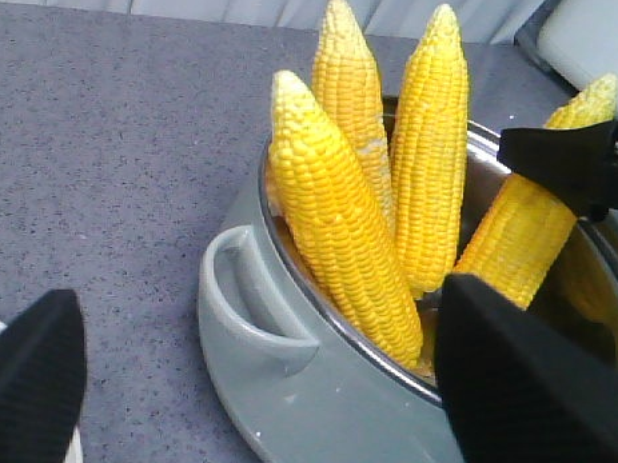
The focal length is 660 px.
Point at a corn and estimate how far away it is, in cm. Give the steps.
Pixel: (330, 206)
Edges: (294, 241), (378, 206)
Size in the image = √((378 − 294)² + (241 − 206)²) = 91 px
True size ≈ 4.4 cm
Distance from the camera = focal length × true size / size in the image = 660 × 4.4 / 91 = 31.9 cm
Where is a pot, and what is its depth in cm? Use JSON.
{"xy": [350, 427], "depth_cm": 30.2}
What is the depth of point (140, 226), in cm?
48.0
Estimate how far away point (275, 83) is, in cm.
30.1
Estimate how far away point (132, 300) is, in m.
0.43
